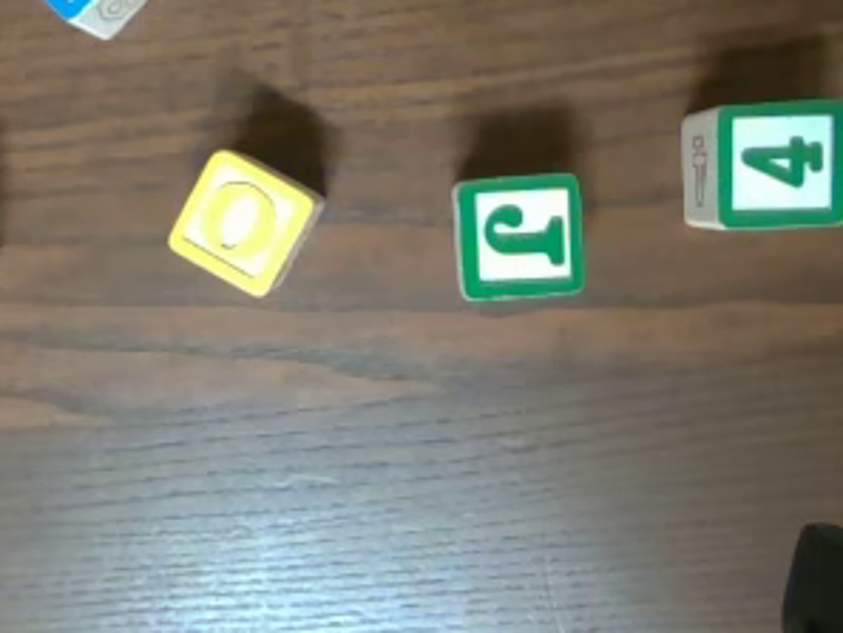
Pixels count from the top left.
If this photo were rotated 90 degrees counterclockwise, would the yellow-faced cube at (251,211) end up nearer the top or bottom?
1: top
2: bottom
2
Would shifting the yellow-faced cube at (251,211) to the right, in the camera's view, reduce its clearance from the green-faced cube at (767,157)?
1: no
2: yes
2
